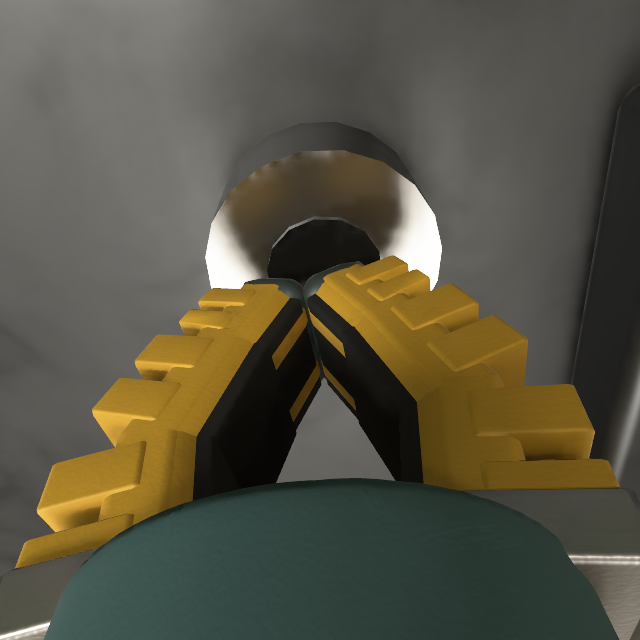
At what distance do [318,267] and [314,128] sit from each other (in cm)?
4.1

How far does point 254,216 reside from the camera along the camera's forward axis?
0.130 m

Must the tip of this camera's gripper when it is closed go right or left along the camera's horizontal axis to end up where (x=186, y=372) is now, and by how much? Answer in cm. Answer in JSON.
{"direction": "left", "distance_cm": 2.5}

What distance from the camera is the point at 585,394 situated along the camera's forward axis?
196 mm

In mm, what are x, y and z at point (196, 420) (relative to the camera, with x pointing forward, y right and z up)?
(82, -22, -18)

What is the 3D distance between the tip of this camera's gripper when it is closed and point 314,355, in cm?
0.4

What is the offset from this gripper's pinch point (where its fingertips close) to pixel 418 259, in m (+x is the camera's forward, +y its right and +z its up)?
(0.022, 0.031, 0.024)

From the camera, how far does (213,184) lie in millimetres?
157

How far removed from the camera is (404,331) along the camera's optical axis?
8.9cm

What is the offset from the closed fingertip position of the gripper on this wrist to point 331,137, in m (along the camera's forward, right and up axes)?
(0.012, 0.004, 0.057)

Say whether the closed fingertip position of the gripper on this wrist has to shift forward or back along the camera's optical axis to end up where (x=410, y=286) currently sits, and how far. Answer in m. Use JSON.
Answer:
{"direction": "back", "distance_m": 0.017}

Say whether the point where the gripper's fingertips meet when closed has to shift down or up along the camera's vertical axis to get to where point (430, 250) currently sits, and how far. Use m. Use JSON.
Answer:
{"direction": "up", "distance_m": 0.026}

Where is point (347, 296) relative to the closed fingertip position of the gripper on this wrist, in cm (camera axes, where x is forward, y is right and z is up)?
(-1.6, 0.7, 1.1)

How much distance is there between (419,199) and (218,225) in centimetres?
5.6

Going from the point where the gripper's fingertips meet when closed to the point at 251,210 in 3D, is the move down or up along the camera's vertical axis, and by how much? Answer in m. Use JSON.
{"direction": "up", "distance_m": 0.036}

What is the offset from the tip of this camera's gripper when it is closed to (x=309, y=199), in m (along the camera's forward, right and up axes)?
(0.010, -0.002, 0.039)

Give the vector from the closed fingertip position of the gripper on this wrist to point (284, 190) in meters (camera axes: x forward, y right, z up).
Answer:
(0.008, -0.008, 0.041)

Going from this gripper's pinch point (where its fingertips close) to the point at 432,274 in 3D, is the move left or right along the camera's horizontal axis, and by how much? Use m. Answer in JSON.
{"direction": "right", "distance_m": 0.036}

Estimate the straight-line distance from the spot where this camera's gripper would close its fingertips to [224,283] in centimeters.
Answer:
4.0

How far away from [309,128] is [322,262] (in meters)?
0.040
